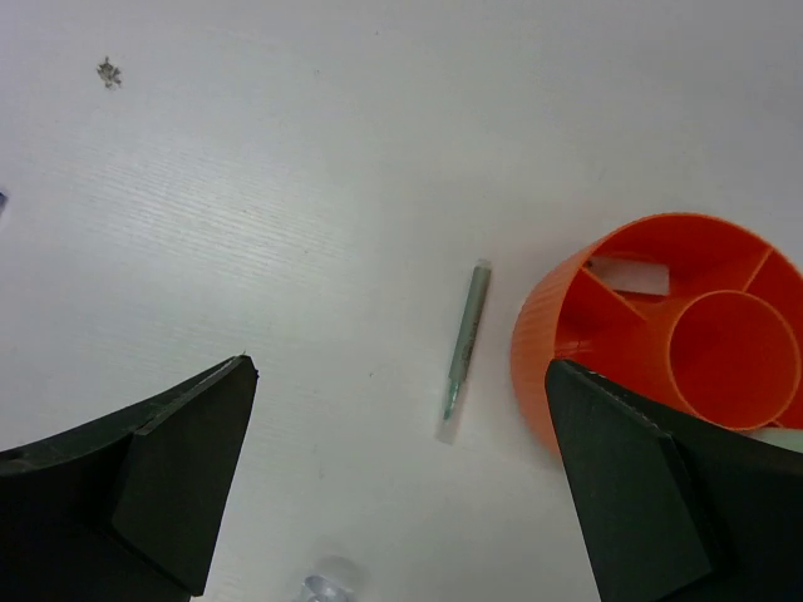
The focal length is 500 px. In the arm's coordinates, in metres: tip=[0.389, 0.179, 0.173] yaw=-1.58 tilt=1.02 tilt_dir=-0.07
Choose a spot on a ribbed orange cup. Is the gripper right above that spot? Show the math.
Ribbed orange cup: pixel (709, 350)
Going straight down, the gripper lands at: (378, 374)
Error right in the image ≈ 0.166 m
Error up in the image ≈ 0.010 m
Image right, in the arm's axes = (cos(yaw), sin(yaw)) = (cos(-1.58), sin(-1.58)) = (-0.009, -1.000)
Image up, in the arm's axes = (-sin(yaw), cos(yaw)) = (1.000, -0.009)
Move = error right × image right + error up × image up = 0.166 × (-0.009, -1.000) + 0.010 × (1.000, -0.009) = (0.009, -0.166) m
Target = tip + move = (0.389, 0.179) + (0.009, -0.166) = (0.398, 0.013) m
Distance to move = √(0.009² + (-0.166)²) = 0.166 m
Lined up (within 0.02 m)? 0.166 ≥ 0.02, so no
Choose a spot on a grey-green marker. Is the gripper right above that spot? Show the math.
Grey-green marker: pixel (481, 279)
Going straight down, the gripper lands at: (378, 374)
Error right in the image ≈ 0.066 m
Error up in the image ≈ 0.062 m
Image right, in the arm's axes = (cos(yaw), sin(yaw)) = (cos(-1.58), sin(-1.58)) = (-0.009, -1.000)
Image up, in the arm's axes = (-sin(yaw), cos(yaw)) = (1.000, -0.009)
Move = error right × image right + error up × image up = 0.066 × (-0.009, -1.000) + 0.062 × (1.000, -0.009) = (0.061, -0.067) m
Target = tip + move = (0.389, 0.179) + (0.061, -0.067) = (0.450, 0.112) m
Distance to move = √(0.061² + (-0.067)²) = 0.091 m
Lined up (within 0.02 m)? 0.091 ≥ 0.02, so no
